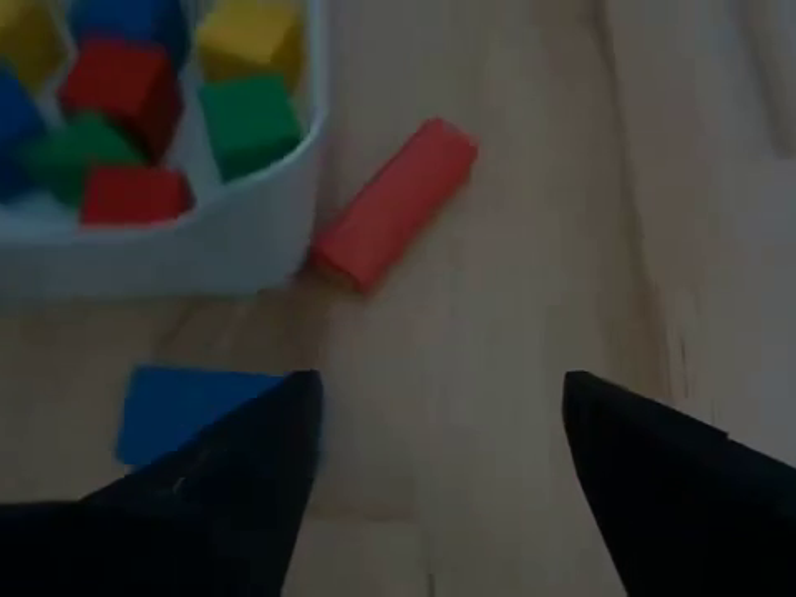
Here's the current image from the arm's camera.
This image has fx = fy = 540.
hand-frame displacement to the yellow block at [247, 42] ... 2.6 in to the left / 3.0 in up / 4.9 in forward
